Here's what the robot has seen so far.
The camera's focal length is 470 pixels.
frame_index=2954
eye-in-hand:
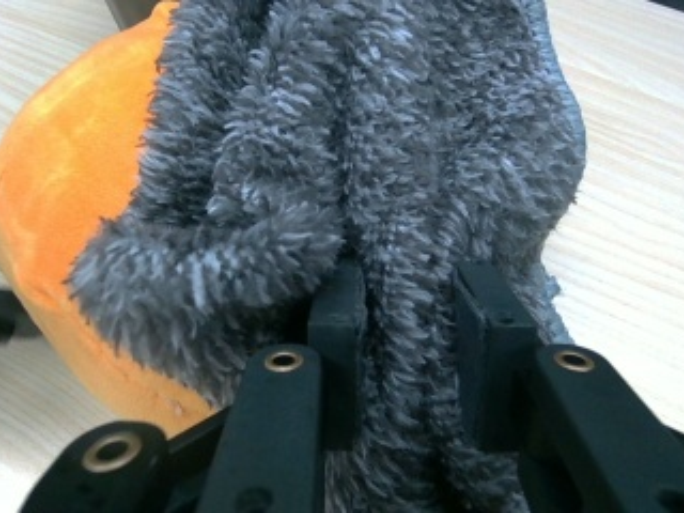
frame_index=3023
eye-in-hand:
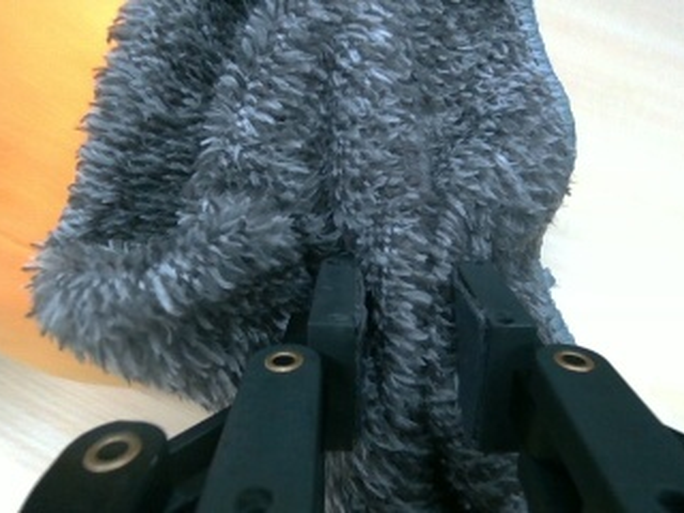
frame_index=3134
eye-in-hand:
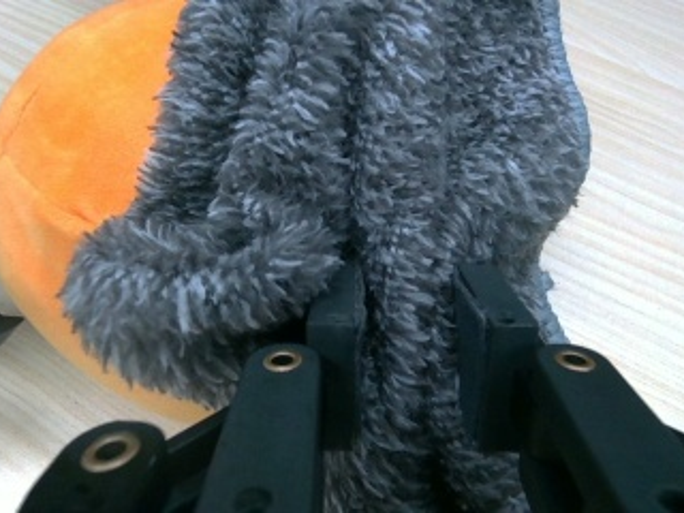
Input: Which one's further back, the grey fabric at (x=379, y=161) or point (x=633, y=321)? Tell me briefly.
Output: Looks like point (x=633, y=321).
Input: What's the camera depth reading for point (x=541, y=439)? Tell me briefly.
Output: I'd estimate 69 millimeters.
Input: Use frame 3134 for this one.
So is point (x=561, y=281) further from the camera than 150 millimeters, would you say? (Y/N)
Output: Y
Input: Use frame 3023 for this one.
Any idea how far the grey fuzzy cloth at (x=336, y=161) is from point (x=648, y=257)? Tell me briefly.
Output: Roughly 193 millimeters.
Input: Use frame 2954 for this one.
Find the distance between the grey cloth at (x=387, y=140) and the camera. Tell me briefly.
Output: Estimated at 96 millimeters.
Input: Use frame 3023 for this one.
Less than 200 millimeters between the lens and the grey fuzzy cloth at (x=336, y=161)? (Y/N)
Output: Y
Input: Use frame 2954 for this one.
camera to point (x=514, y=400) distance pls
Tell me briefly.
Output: Its depth is about 76 millimeters.
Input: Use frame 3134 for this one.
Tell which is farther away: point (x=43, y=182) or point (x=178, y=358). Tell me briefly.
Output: Point (x=43, y=182) is deeper.
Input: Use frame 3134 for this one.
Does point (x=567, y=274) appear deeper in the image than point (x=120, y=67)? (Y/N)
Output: Y
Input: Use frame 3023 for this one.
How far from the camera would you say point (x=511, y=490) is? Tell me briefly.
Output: It's 87 millimeters away.
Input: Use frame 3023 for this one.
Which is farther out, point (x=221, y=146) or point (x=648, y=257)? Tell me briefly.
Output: The more distant is point (x=648, y=257).
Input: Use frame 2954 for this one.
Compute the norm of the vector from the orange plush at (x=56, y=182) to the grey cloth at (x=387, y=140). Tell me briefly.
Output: Looks like 77 millimeters.
